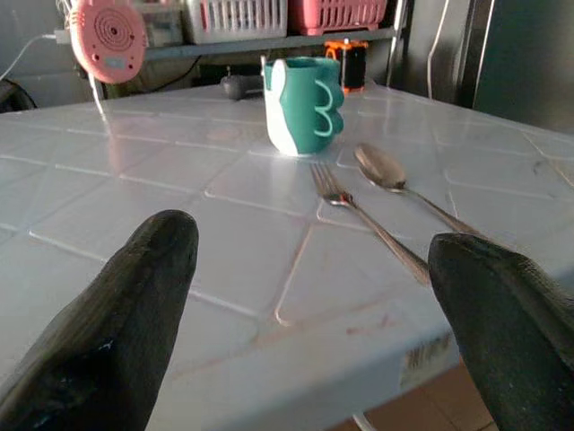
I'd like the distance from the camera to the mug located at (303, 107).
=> About 35.8 cm.
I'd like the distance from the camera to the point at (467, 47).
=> About 81.0 cm.
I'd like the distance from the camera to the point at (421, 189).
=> About 32.2 cm.
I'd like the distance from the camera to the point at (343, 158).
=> About 39.2 cm.
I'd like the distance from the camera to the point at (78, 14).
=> About 60.8 cm.
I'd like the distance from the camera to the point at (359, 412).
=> About 18.7 cm.
